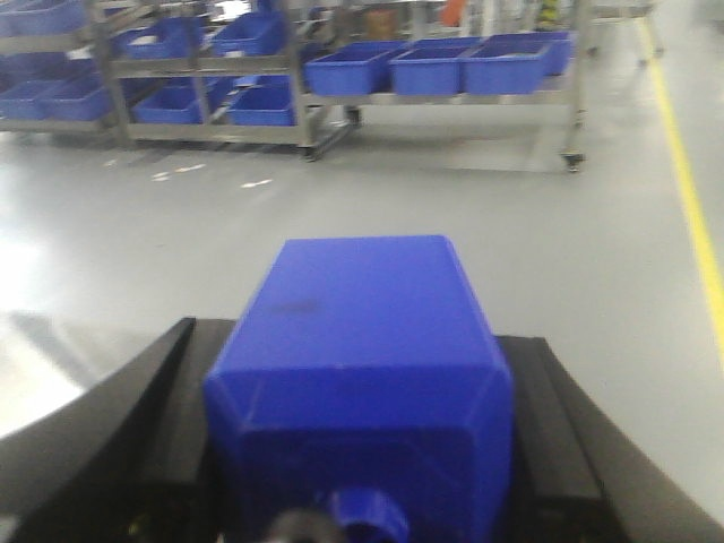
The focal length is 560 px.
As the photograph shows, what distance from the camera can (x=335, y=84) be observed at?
9.399ft

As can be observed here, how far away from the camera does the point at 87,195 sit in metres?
3.100

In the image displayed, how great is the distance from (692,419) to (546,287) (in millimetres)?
613

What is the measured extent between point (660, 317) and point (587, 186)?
960mm

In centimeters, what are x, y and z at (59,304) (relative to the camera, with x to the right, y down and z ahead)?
(-107.8, 21.7, 212.0)

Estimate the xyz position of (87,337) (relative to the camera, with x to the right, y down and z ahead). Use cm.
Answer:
(-88.0, 30.8, 191.8)

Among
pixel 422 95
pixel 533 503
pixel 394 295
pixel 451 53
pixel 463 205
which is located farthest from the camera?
pixel 451 53

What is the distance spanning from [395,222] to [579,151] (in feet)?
3.075

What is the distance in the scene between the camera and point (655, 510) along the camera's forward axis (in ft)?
0.210

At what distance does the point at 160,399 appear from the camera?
8.8 centimetres

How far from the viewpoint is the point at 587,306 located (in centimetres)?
176.3

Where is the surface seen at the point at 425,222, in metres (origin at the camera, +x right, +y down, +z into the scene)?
(0.334, -0.105, 2.377)

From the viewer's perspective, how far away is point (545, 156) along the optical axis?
9.331 feet

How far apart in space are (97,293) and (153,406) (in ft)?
7.497

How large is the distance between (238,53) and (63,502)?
331.6 centimetres

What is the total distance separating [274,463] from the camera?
0.076 metres

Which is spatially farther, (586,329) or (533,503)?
(586,329)

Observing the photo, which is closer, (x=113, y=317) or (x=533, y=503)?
(x=533, y=503)

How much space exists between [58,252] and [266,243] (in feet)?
3.117

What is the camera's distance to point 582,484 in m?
0.071

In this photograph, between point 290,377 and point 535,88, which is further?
point 535,88

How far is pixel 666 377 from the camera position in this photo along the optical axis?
147.1cm

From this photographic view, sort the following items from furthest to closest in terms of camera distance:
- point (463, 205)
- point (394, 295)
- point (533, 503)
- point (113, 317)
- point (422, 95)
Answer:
point (422, 95)
point (463, 205)
point (113, 317)
point (394, 295)
point (533, 503)
